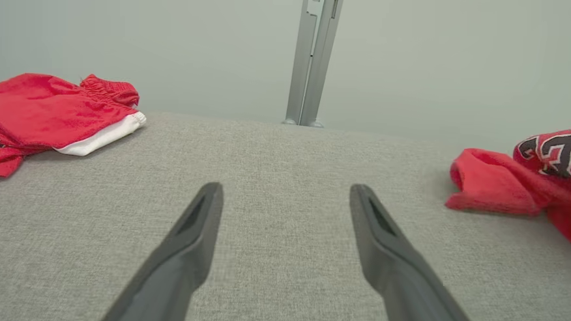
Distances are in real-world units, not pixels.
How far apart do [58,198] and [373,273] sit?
25.6cm

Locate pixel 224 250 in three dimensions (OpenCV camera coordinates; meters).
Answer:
(-0.043, 0.063, 0.219)

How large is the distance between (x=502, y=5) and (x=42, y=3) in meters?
0.91

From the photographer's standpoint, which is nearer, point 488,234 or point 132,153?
point 488,234

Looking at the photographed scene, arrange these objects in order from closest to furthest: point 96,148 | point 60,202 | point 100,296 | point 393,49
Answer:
point 100,296
point 60,202
point 96,148
point 393,49

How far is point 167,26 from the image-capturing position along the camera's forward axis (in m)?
0.64

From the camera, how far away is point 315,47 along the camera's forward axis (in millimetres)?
675

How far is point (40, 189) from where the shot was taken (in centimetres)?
24.6

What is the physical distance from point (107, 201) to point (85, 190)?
26mm

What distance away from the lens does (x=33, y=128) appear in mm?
276

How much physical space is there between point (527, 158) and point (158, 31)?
2.113ft

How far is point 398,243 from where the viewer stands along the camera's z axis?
0.08m

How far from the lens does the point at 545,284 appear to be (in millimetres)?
235

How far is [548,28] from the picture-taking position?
2.215 feet

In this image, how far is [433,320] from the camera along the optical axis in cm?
6.0

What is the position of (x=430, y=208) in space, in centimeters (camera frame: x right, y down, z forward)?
(13.4, 4.5, 29.5)

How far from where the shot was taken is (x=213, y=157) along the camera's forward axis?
0.32 meters

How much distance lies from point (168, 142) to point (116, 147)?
0.05 metres

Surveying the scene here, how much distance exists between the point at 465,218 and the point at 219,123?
29.2 centimetres

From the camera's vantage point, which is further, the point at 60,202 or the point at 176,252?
the point at 60,202

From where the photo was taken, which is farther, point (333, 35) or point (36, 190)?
point (333, 35)

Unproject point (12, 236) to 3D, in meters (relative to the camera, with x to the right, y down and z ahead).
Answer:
(-0.187, 0.052, 0.205)

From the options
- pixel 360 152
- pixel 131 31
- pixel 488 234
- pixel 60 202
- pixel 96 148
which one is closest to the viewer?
pixel 60 202
